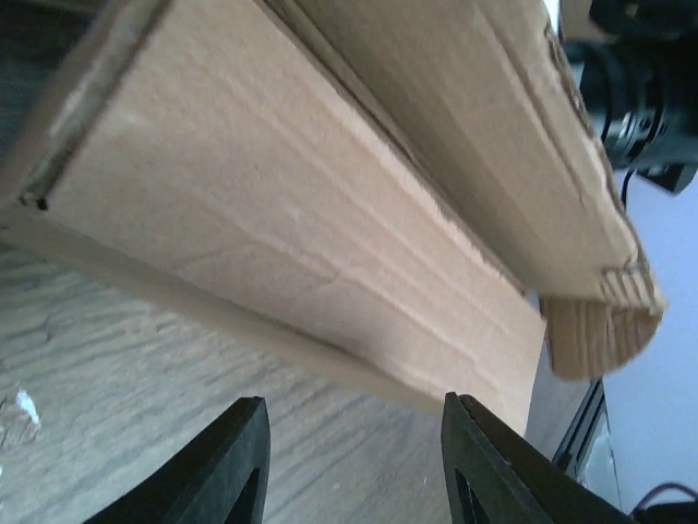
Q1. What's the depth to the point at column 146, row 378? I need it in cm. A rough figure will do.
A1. About 15 cm

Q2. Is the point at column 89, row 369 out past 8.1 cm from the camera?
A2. Yes

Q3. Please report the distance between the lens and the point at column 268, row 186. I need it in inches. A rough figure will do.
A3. About 4 in

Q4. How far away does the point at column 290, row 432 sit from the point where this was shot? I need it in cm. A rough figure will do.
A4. About 20 cm

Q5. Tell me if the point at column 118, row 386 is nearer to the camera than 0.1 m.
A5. No

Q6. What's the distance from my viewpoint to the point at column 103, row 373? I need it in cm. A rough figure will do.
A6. About 14 cm

